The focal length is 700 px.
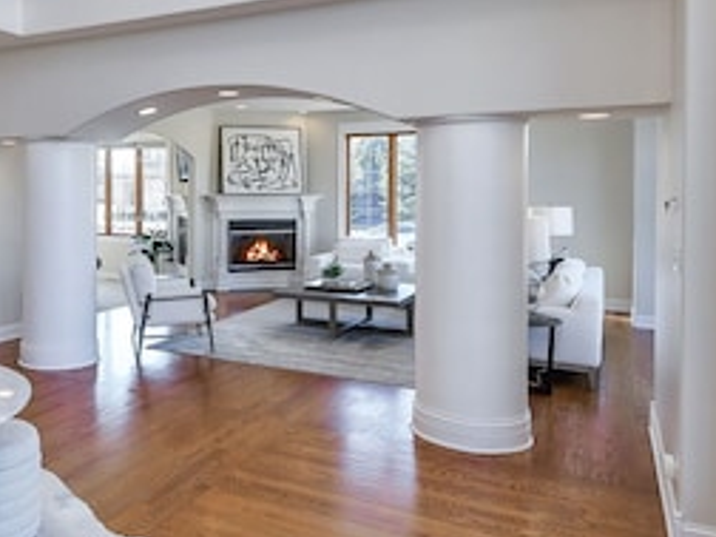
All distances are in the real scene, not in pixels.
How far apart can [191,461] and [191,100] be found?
2.63 metres

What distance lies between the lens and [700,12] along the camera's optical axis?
2.85m

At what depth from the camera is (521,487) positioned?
12.0 feet

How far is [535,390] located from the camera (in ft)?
17.7

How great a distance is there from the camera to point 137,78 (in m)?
4.48

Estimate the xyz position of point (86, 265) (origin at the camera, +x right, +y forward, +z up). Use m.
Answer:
(-2.12, 5.10, 0.02)

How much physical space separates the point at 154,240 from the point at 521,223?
632cm

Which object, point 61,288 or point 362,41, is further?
point 61,288

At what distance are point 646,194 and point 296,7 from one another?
4.97 meters

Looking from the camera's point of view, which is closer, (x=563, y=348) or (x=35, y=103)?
(x=35, y=103)

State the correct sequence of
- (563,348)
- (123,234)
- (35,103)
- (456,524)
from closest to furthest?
(456,524) < (35,103) < (563,348) < (123,234)

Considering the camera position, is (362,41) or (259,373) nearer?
(362,41)

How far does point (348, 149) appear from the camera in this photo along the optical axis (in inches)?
385

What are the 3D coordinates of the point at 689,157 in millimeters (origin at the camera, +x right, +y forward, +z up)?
(1178, 2954, 441)

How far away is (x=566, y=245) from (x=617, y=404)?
400cm

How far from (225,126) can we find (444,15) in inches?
216

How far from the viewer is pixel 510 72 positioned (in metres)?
3.81

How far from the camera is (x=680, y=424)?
3159mm

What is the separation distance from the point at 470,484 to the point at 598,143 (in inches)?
239

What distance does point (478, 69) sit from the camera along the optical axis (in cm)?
386

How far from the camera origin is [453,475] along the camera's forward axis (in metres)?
3.72

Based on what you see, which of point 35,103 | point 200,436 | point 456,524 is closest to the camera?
point 456,524

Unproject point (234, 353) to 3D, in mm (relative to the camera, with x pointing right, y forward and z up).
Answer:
(-1082, 5822, -691)
